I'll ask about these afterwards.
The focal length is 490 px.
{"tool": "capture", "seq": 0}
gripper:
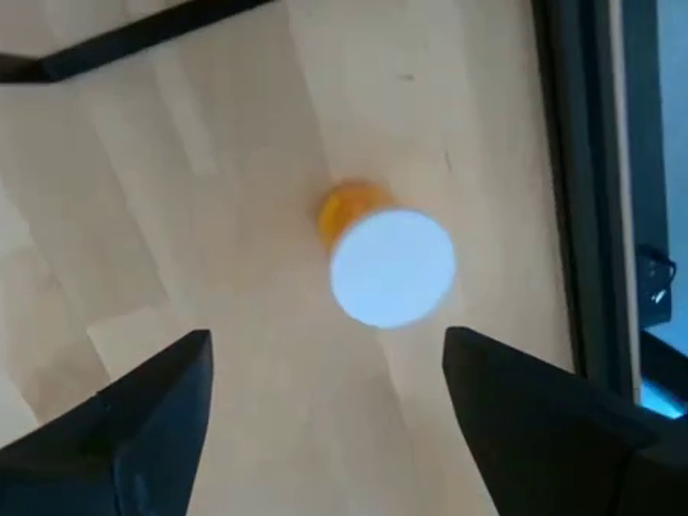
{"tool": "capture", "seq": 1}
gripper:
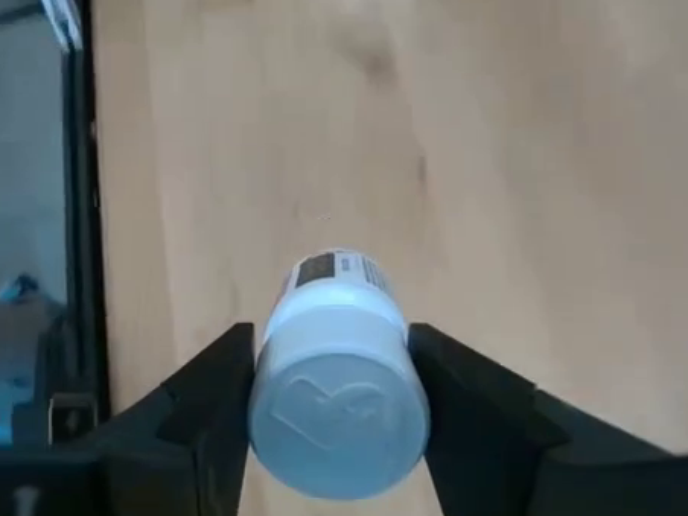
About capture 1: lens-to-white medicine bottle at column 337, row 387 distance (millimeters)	80
